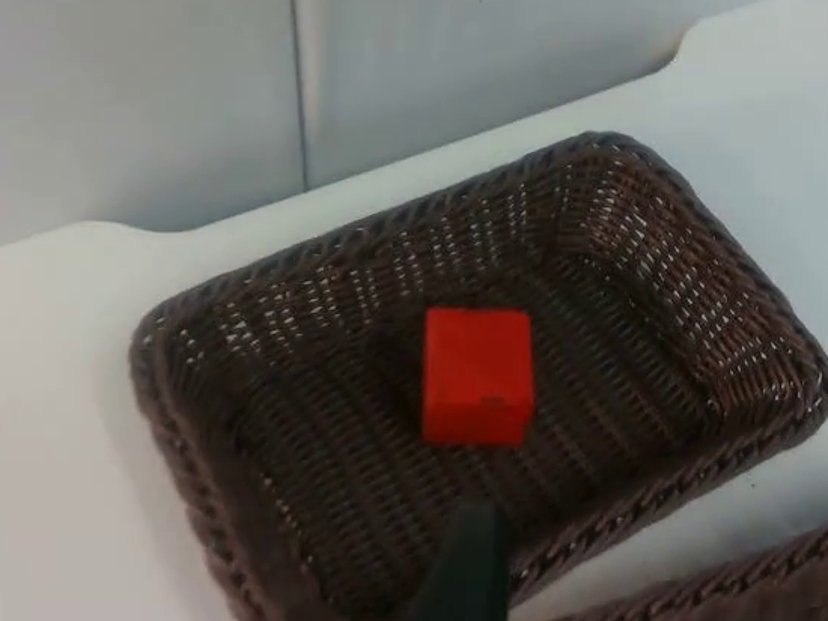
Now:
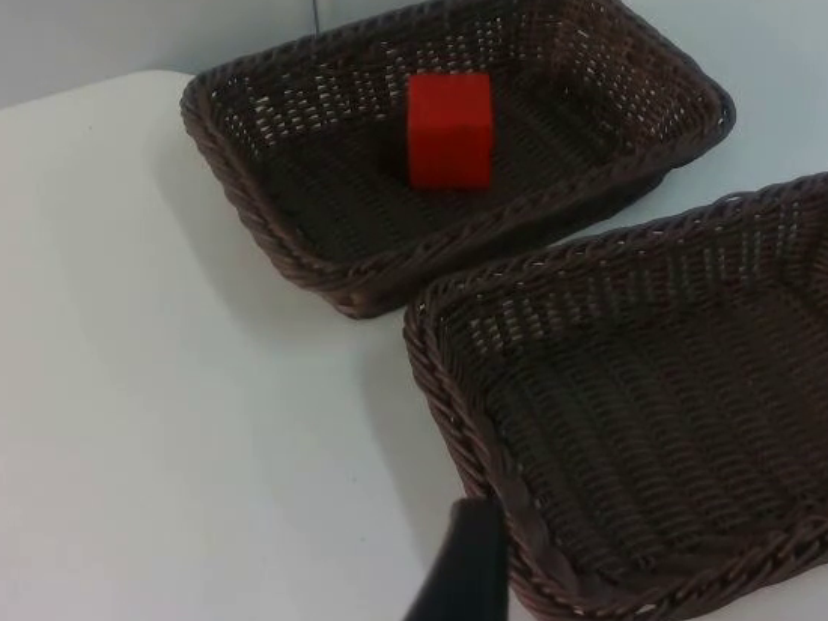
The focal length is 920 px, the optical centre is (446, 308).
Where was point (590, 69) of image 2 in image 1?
[645, 265]
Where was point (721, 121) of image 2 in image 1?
[819, 401]
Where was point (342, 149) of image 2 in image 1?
[336, 372]
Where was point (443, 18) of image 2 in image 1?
[468, 209]
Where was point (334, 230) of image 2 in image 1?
[326, 508]
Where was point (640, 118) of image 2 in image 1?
[706, 344]
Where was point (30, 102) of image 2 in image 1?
out of view
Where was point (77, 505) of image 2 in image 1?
out of view
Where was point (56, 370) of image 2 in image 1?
out of view
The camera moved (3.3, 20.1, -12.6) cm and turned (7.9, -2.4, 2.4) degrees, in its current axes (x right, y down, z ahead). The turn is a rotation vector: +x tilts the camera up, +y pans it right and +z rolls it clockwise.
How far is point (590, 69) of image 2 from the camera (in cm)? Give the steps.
Same point in image 1: (645, 265)
Lens distortion: small
Corrected for the turn = (645, 265) rotated by (-7.9, 2.4, -2.4) degrees = (687, 383)
Disparity in y = 383 − 69 = 314 px
Pixels from centre = 383 − 308 = 75 px
Depth = (focal length × move down − pixels from centre × move ahead) / disparity = (920 × 20.1 − 75 × (-12.6)) / 314 = (18492 − (-945)) / 314 = 19437 / 314 = 61.9 cm
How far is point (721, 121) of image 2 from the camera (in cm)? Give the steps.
Same point in image 1: (819, 401)
Lens distortion: small
Corrected for the turn = (819, 401) rotated by (-7.9, 2.4, -2.4) degrees = (880, 517)
Disparity in y = 517 − 121 = 396 px
Pixels from centre = 517 − 308 = 209 px
Depth = (focal length × move down − pixels from centre × move ahead) / disparity = (920 × 20.1 − 209 × (-12.6)) / 396 = (18492 − (-2633.4)) / 396 = 21125.4 / 396 = 53.3 cm
